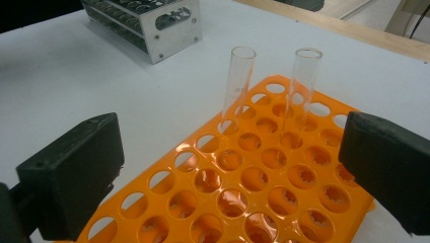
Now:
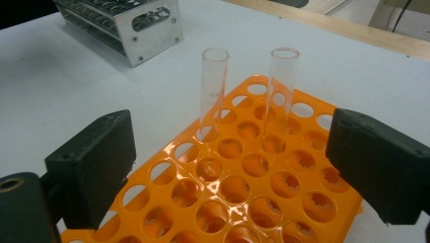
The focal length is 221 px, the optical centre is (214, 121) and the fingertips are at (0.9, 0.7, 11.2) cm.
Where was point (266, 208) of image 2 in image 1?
[281, 199]
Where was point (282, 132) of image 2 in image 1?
[299, 129]
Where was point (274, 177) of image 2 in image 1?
[290, 170]
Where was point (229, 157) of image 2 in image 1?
[249, 149]
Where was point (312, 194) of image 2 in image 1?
[326, 189]
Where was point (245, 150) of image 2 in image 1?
[264, 144]
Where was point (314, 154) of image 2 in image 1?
[330, 150]
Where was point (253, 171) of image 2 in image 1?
[270, 164]
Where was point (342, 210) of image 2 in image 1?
[356, 202]
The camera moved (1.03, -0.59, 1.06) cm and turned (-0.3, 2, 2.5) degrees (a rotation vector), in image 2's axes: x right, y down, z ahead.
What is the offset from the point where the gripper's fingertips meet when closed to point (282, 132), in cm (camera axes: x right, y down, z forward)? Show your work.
In image 1: (299, 129)
Lens distortion: small
Corrected for the turn = (299, 129) rotated by (0.3, -2, -2.5) degrees = (290, 124)
Disparity in x = 290 - 282 = 8 px, too small to triangulate
Depth: about 15.4 cm
Right of the camera = (x - centre x) * depth / focal length = (282 - 214) * 15.4 / 221 = 4.7 cm
Down from the camera = (y - centre y) * depth / focal length = (132 - 121) * 15.4 / 221 = 0.8 cm
Offset = (right, down, depth) - fingertips = (4.7, 0.8, 15.4) - (0.9, 0.7, 11.2) = (3.8, 0.1, 4.2) cm
Would the fingertips close on that exact spot? no
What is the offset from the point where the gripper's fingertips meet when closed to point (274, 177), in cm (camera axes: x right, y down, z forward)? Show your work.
In image 1: (290, 170)
Lens distortion: small
Corrected for the turn = (290, 170) rotated by (0.3, -2, -2.5) degrees = (283, 165)
Disparity in y = 165 - 177 = -12 px
Pixels from centre = 165 - 121 = 44 px
Depth = (focal length * move down - pixels from centre * move ahead) / disparity = (221 * (-0.59) - 44 * 1.06) / (-12) = (-130.39 - 46.64) / (-12) = -177.03 / (-12) = 14.8 cm
Right of the camera = (x - centre x) * depth / focal length = (274 - 214) * 14.8 / 221 = 4.0 cm
Down from the camera = (y - centre y) * depth / focal length = (177 - 121) * 14.8 / 221 = 3.8 cm
Offset = (right, down, depth) - fingertips = (4.0, 3.8, 14.8) - (0.9, 0.7, 11.2) = (3.1, 3.1, 3.6) cm
Would the fingertips close on that exact spot? no
